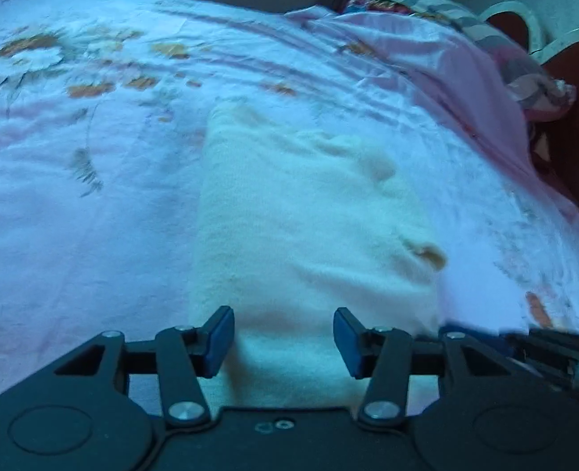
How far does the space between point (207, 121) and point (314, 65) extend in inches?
15.14

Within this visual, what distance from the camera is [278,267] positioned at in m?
0.201

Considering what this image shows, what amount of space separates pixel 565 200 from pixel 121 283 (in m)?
0.976

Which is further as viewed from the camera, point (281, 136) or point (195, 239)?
point (281, 136)

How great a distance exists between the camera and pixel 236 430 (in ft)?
0.181

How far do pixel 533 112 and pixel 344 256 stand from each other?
0.875 meters

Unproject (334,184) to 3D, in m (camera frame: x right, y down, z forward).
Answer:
(0.040, -0.045, 0.291)

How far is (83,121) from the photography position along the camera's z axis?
27.3 centimetres

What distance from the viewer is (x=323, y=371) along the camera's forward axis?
15.4 centimetres

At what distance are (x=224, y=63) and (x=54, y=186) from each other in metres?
0.364

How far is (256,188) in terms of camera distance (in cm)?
24.4

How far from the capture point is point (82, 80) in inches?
12.73

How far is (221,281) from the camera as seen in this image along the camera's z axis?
0.185 meters

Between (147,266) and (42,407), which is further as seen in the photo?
(147,266)

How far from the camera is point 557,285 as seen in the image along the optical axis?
1.343 feet

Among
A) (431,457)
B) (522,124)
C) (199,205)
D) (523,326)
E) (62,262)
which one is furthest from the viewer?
(522,124)

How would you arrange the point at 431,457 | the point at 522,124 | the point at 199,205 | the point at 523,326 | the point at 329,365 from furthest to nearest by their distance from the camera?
the point at 522,124
the point at 523,326
the point at 199,205
the point at 329,365
the point at 431,457

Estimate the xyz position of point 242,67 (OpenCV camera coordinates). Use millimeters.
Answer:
(-75, -272, 485)

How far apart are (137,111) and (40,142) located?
113 millimetres

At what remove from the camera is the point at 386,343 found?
0.310 feet

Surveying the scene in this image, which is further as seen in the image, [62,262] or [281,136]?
[281,136]

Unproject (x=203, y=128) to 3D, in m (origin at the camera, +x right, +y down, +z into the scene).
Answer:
(-0.090, -0.113, 0.330)

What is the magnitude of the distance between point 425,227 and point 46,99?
41.9cm
